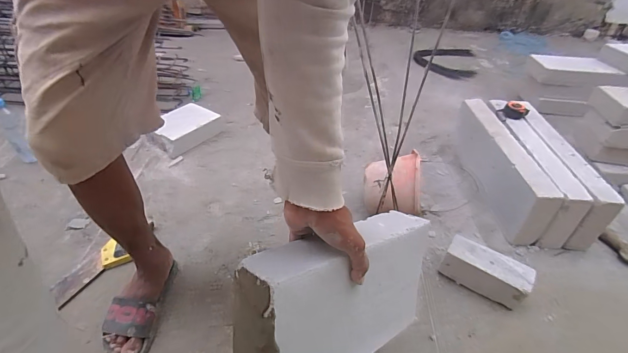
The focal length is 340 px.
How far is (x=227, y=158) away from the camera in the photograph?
4.362 feet

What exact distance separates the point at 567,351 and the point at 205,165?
122.4 centimetres

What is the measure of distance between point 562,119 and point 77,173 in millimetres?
1750

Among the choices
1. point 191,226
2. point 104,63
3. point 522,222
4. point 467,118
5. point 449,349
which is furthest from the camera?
point 467,118

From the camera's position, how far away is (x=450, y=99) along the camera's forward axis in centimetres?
200.7

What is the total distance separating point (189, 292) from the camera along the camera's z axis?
87.6cm

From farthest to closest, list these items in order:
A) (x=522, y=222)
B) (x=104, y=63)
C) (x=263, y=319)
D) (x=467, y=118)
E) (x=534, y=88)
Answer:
(x=534, y=88) > (x=467, y=118) > (x=522, y=222) > (x=104, y=63) > (x=263, y=319)

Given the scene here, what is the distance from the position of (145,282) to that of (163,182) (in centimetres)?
51.7

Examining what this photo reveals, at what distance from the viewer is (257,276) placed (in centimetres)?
37.5

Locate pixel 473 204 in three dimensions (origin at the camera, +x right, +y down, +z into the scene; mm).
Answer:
(560, 98, 1199)

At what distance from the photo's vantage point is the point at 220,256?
964 millimetres

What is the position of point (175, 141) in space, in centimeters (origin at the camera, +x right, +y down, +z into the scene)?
(-54.1, -13.6, 133.6)

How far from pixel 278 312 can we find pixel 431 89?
1.984 metres

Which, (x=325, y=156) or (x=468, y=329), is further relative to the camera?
(x=468, y=329)

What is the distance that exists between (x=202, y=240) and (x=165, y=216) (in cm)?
17.6

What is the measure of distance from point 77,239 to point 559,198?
1.359 m

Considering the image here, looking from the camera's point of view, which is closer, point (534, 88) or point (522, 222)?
point (522, 222)

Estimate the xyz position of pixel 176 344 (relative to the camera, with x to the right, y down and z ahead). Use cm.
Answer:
(-31.1, 38.1, 77.6)

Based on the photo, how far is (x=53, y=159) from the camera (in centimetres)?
49.7

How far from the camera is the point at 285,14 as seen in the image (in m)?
0.323

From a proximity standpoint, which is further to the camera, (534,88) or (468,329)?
(534,88)

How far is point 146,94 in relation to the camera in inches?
23.59

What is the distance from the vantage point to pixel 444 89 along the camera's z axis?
6.788 ft
